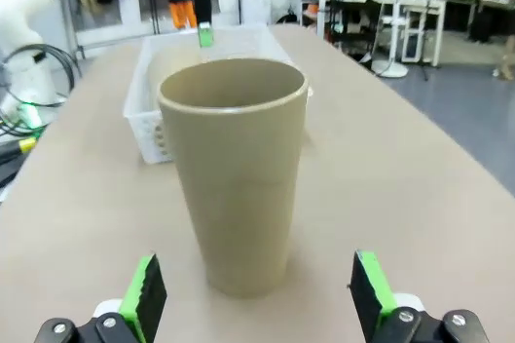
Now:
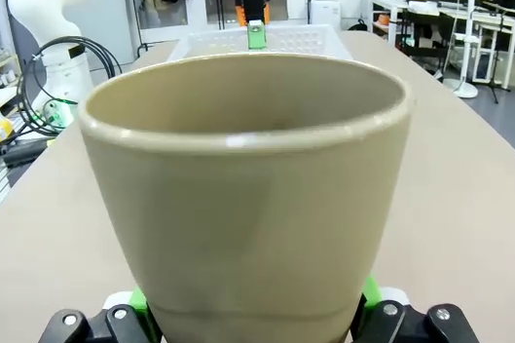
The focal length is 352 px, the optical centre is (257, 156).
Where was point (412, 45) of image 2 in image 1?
[340, 31]
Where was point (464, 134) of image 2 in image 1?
[377, 102]
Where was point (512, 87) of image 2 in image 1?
[442, 64]
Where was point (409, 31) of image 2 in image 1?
[337, 18]
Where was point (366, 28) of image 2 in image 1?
[296, 18]
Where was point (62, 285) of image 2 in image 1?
[90, 230]
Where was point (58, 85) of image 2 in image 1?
[25, 89]
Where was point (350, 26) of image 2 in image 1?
[281, 17]
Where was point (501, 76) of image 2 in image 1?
[430, 54]
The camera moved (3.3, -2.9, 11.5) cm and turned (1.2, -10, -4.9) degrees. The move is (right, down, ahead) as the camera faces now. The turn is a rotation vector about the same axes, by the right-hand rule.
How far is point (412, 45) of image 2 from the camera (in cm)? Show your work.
Same point in image 1: (340, 31)
Lens distortion: too large to triangulate
Depth: about 256.6 cm
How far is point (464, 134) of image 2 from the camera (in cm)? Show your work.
Same point in image 1: (377, 102)
Lens distortion: too large to triangulate
Depth: about 38.6 cm
